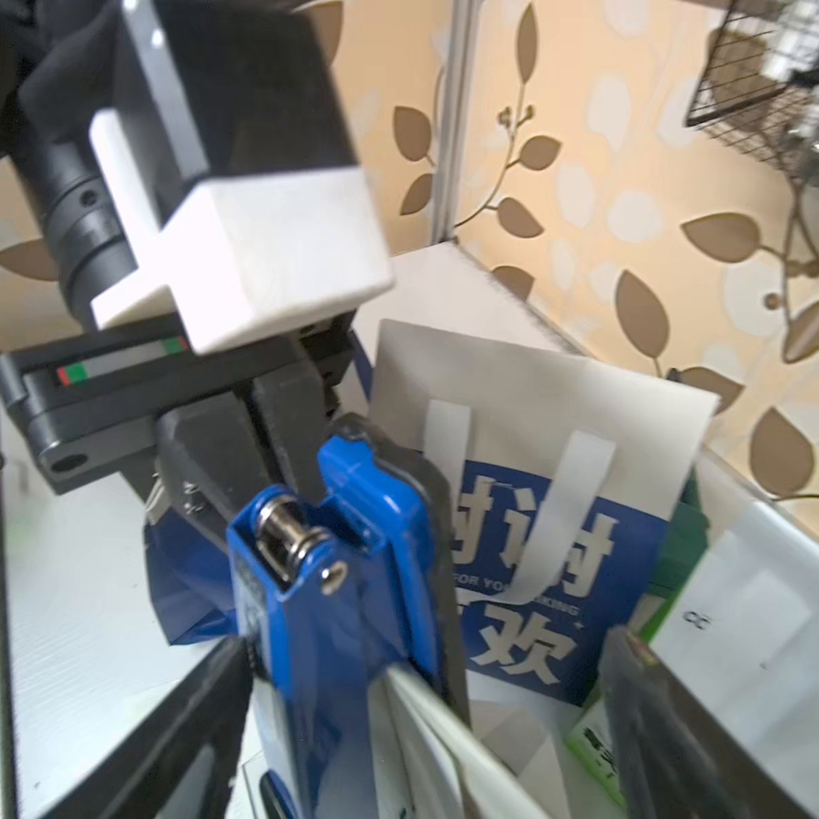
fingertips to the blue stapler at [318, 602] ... 0.029m
